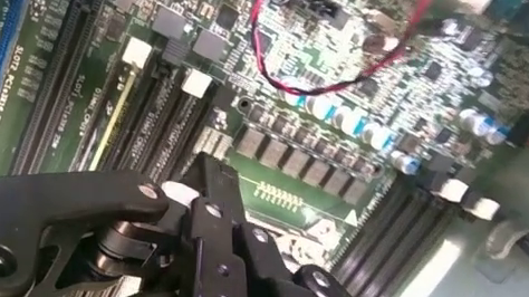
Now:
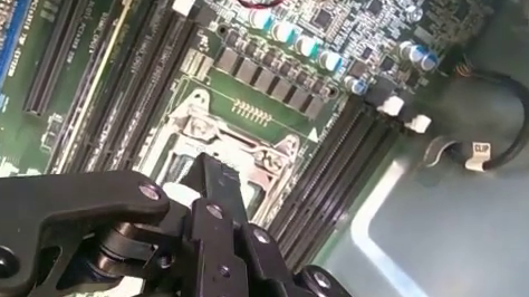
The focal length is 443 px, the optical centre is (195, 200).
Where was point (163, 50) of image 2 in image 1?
[171, 130]
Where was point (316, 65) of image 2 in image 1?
[358, 140]
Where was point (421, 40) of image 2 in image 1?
[486, 107]
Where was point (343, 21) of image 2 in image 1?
[392, 89]
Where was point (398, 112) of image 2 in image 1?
[461, 198]
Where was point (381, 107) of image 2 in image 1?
[438, 192]
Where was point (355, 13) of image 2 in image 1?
[408, 79]
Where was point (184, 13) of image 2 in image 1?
[197, 95]
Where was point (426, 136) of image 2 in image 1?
[491, 222]
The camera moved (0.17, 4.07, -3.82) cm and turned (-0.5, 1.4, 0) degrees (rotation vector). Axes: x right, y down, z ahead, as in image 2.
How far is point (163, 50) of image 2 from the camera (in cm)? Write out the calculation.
Same point in image 1: (171, 130)
Lens distortion: small
Corrected for the turn = (171, 130) rotated by (0.5, -1.4, 0) degrees = (160, 126)
Disparity in y = 126 - 50 = 76 px
Pixels from centre = 126 - 200 = -74 px
Depth = (focal length * move down - pixels from centre * move ahead) / disparity = (443 * 4.07 - (-74) * (-3.82)) / 76 = (1803.01 - 282.68) / 76 = 1520.33 / 76 = 20.0 cm
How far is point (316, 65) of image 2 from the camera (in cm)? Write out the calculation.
Same point in image 1: (358, 140)
Lens distortion: small
Corrected for the turn = (358, 140) rotated by (0.5, -1.4, 0) degrees = (346, 137)
Disparity in y = 137 - 65 = 72 px
Pixels from centre = 137 - 200 = -63 px
Depth = (focal length * move down - pixels from centre * move ahead) / disparity = (443 * 4.07 - (-63) * (-3.82)) / 72 = (1803.01 - 240.66) / 72 = 1562.35 / 72 = 21.7 cm
